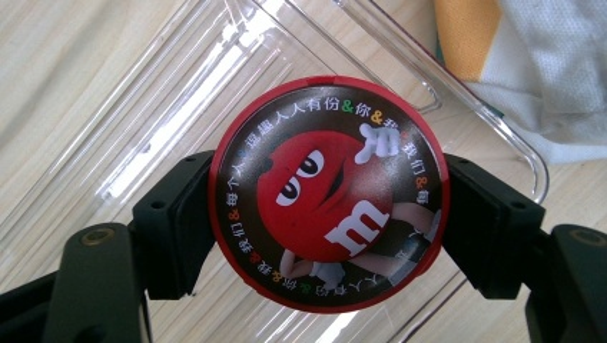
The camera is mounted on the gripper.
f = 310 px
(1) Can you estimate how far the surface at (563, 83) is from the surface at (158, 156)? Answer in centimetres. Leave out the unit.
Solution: 17.3
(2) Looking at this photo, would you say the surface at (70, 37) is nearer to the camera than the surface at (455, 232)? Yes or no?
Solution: No
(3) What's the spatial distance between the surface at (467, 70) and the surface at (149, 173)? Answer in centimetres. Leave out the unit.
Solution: 15.9
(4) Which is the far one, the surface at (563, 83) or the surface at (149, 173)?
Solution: surface at (149, 173)
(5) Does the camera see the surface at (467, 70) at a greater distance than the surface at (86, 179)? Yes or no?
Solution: No
